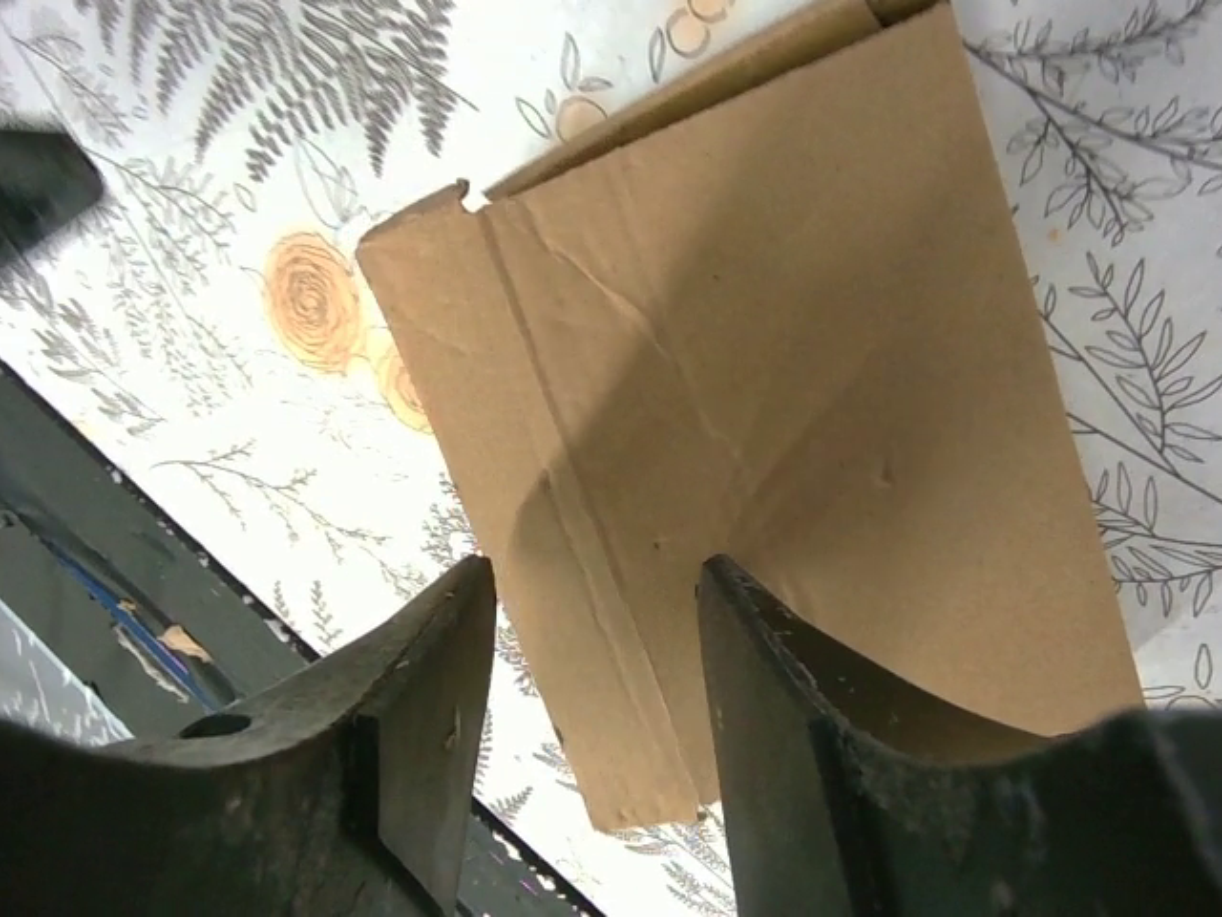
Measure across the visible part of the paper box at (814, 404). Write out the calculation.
Physical size ≈ 10.2 cm
Endpoints: (464, 506), (1044, 338)
Apparent size = √((1044 − 464)² + (506 − 338)²) = 604 px
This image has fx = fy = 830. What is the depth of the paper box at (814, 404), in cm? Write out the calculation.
Distance = focal length × physical size ÷ apparent size = 830 × 10.2 ÷ 604 = 14.0 cm
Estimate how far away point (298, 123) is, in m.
0.216
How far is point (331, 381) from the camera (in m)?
0.241
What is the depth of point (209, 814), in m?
0.047
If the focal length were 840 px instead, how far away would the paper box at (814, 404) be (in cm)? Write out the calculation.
Distance = focal length × physical size ÷ apparent size = 840 × 10.2 ÷ 604 = 14.2 cm
